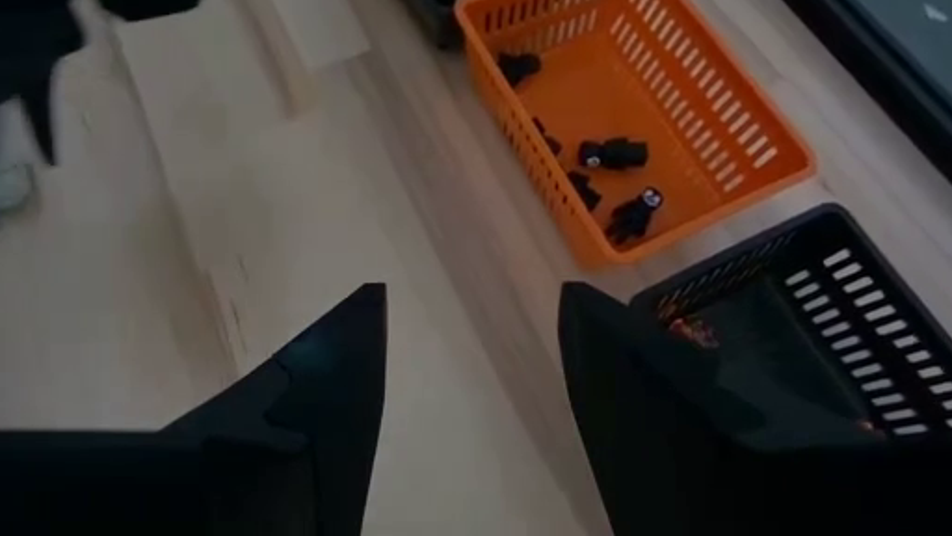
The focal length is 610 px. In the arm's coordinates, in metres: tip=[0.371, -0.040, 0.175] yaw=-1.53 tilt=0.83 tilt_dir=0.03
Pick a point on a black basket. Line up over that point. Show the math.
Black basket: pixel (819, 313)
Going straight down, the gripper lands at: (431, 428)
Offset right in the image ~ 0.184 m
Offset up in the image ~ 0.050 m
Image right, in the arm's axes = (cos(yaw), sin(yaw)) = (cos(-1.53), sin(-1.53)) = (0.041, -0.999)
Image up, in the arm's axes = (-sin(yaw), cos(yaw)) = (0.999, 0.041)
Move = offset right * image right + offset up * image up = 0.184 * (0.041, -0.999) + 0.050 * (0.999, 0.041) = (0.057, -0.182) m
Goal = tip + move = (0.371, -0.040) + (0.057, -0.182) = (0.428, -0.222) m
Length of the move = sqrt(0.057**2 + (-0.182)**2) = 0.191 m
Lined up before moving (within 0.02 m)? 0.191 >= 0.02, so no
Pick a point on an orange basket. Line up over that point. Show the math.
Orange basket: pixel (629, 88)
Going straight down, the gripper lands at: (431, 428)
Offset right in the image ~ 0.118 m
Offset up in the image ~ 0.185 m
Image right, in the arm's axes = (cos(yaw), sin(yaw)) = (cos(-1.53), sin(-1.53)) = (0.041, -0.999)
Image up, in the arm's axes = (-sin(yaw), cos(yaw)) = (0.999, 0.041)
Move = offset right * image right + offset up * image up = 0.118 * (0.041, -0.999) + 0.185 * (0.999, 0.041) = (0.190, -0.110) m
Goal = tip + move = (0.371, -0.040) + (0.190, -0.110) = (0.561, -0.150) m
Length of the move = sqrt(0.190**2 + (-0.110)**2) = 0.220 m
Lined up before moving (within 0.02 m)? 0.220 >= 0.02, so no
